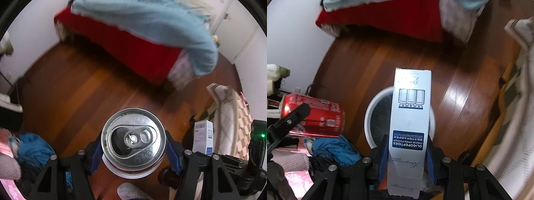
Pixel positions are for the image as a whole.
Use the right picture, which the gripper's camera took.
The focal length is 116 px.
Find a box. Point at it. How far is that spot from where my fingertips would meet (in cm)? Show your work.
Where the fingertips would meet: pixel (407, 140), depth ≈ 12.9 cm
Box: pixel (409, 131), depth ≈ 9.8 cm
Forward = object depth − fingertip depth = 9.8 − 12.9 = -3.1 cm
Right of the fingertips ≈ 0.1 cm
Down from the fingertips ≈ -1.7 cm
Straight-line distance = √(forward² + right² + down²) = √((-3.1)² + 0.1² + (-1.7)²) = 3.5 cm
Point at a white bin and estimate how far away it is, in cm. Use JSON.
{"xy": [370, 116], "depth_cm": 40.9}
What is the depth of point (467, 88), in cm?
53.5
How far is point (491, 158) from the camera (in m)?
0.18
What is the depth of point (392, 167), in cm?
10.1
